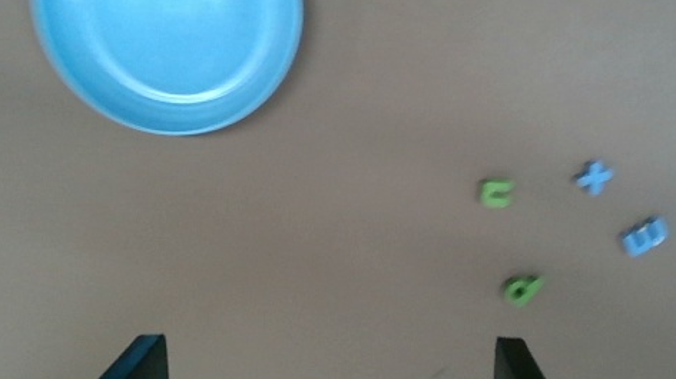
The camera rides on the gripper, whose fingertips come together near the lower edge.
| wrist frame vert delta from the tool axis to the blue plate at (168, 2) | 16.2 cm up |
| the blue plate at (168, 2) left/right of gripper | left |
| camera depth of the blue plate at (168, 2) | 43.8 cm |
